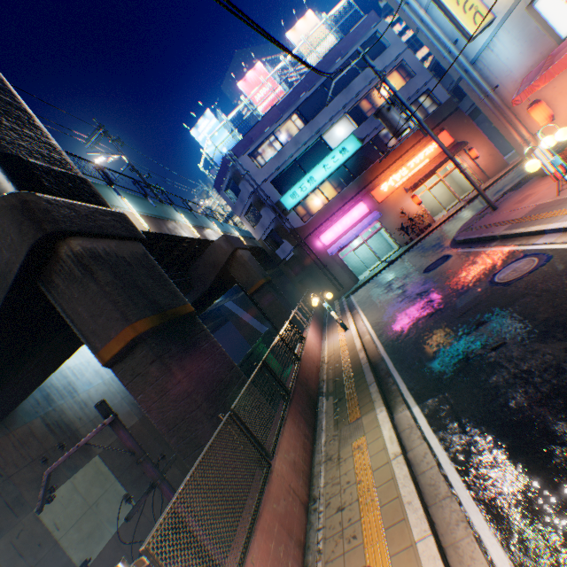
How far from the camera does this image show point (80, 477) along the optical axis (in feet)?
40.7

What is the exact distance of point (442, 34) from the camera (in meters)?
12.1

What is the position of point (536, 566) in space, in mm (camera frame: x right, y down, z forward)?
(2373, 2656, 2660)

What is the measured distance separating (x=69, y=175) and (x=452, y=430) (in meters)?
12.2

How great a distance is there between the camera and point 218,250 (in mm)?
20172

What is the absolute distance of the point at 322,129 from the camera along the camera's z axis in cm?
2317

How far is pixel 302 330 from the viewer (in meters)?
20.5

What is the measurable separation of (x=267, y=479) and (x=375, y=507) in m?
1.73

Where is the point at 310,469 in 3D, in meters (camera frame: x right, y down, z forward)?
(0.56, 3.90, 5.93)

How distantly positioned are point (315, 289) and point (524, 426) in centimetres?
2215

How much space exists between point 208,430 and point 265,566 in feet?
12.5

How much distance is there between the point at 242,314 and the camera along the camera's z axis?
180ft

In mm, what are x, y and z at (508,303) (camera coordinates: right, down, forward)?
(5210, 461, 6551)

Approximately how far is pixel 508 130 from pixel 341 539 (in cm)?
1589

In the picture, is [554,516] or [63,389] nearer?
[554,516]

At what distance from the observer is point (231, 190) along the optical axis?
1069 inches

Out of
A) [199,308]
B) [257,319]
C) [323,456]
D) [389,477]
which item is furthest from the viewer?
[257,319]

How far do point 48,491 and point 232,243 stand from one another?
16236 millimetres

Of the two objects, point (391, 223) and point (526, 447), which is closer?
point (526, 447)

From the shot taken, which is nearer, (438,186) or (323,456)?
(323,456)

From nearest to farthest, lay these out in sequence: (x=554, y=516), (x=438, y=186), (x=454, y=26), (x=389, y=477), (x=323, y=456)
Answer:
(x=554, y=516)
(x=389, y=477)
(x=323, y=456)
(x=454, y=26)
(x=438, y=186)

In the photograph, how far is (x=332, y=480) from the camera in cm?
529

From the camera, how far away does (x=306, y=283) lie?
86.6ft
